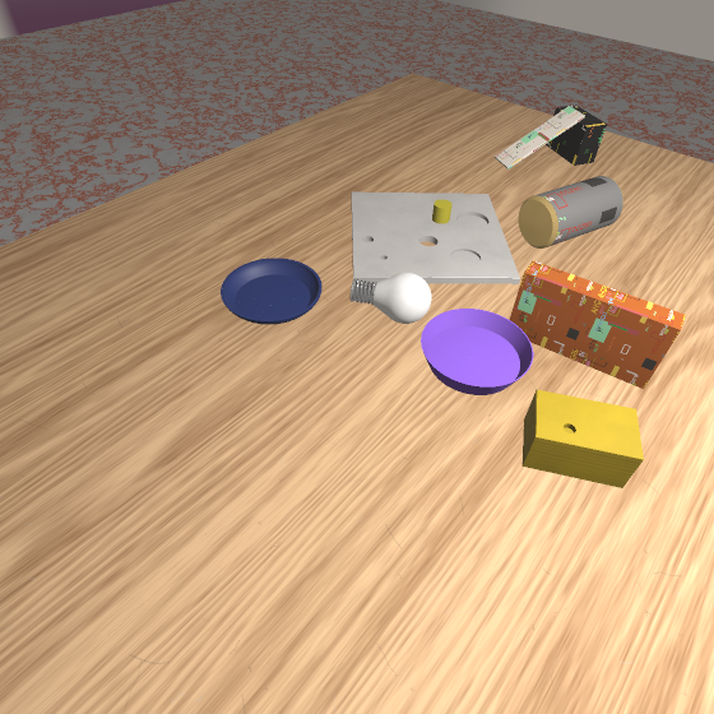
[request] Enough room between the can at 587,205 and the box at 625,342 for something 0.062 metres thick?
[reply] yes
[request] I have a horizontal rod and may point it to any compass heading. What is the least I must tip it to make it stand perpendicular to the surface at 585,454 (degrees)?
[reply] 1
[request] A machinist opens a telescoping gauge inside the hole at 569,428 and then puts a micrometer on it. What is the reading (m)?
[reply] 0.010
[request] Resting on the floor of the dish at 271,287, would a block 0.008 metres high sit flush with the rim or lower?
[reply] yes
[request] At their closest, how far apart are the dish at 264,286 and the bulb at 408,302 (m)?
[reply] 0.034
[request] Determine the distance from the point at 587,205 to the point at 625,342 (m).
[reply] 0.232
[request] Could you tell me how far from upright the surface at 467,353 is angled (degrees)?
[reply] 90
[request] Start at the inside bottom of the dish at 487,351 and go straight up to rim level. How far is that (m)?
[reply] 0.018
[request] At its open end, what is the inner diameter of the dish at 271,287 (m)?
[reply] 0.104
